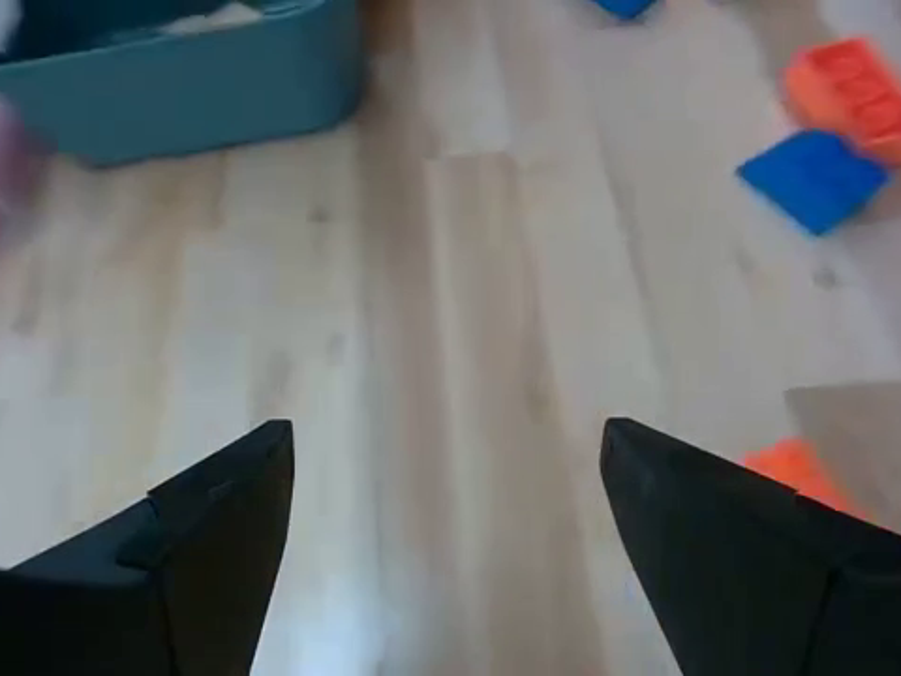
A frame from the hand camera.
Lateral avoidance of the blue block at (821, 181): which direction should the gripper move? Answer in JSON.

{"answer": "left"}

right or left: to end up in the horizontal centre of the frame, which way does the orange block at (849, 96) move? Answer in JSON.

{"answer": "left"}

